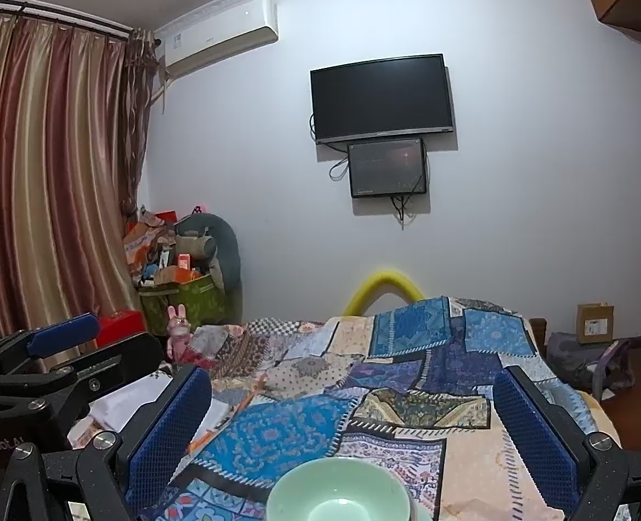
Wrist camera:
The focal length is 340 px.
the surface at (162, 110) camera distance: 213 cm
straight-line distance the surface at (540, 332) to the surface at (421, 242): 83 cm
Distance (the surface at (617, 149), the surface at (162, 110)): 297 cm
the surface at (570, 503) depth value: 5 cm
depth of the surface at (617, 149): 126 cm
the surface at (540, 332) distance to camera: 103 cm
